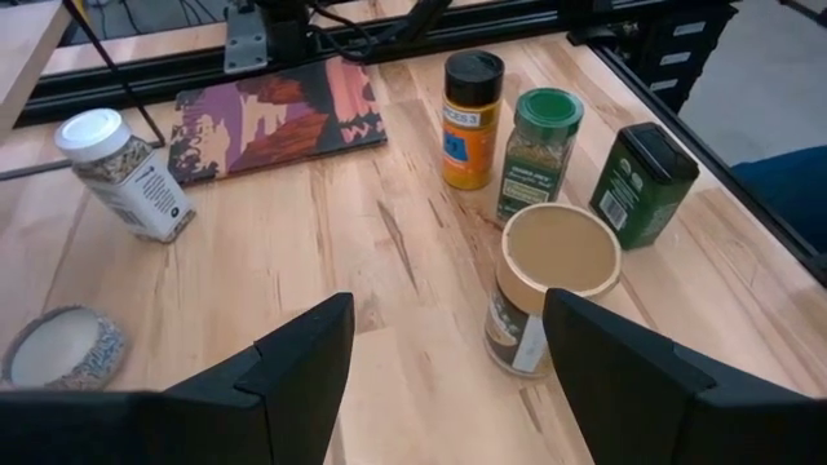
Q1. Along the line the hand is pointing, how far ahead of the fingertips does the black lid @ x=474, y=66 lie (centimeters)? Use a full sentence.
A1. The remaining forward travel before the fingers are even with the black lid @ x=474, y=66 is 23.4 cm.

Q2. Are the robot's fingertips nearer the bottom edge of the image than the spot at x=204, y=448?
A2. No.

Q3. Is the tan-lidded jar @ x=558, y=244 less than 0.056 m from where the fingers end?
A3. No.

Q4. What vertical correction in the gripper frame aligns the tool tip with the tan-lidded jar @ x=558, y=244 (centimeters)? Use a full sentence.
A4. The up/down move of the end effector in its own frame that lines it up with the tan-lidded jar @ x=558, y=244 is 2.1 cm down.

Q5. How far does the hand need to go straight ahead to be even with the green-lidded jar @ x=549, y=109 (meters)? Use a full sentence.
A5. Along where the gripper points, the separation between its tips and the green-lidded jar @ x=549, y=109 is 0.195 m.

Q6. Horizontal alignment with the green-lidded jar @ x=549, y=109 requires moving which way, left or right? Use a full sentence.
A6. The green-lidded jar @ x=549, y=109 lies to the gripper's right.

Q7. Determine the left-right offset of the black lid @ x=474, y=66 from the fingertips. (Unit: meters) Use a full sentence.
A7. The lateral offset of the black lid @ x=474, y=66 from the gripper fingertips is 0.031 m right.

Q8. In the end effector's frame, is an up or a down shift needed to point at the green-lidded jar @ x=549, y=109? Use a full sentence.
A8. For pointing at the green-lidded jar @ x=549, y=109, the required vertical shift in the gripper frame is up.

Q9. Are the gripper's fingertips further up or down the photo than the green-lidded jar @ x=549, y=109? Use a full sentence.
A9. In the photo, the gripper's fingertips appear further down.

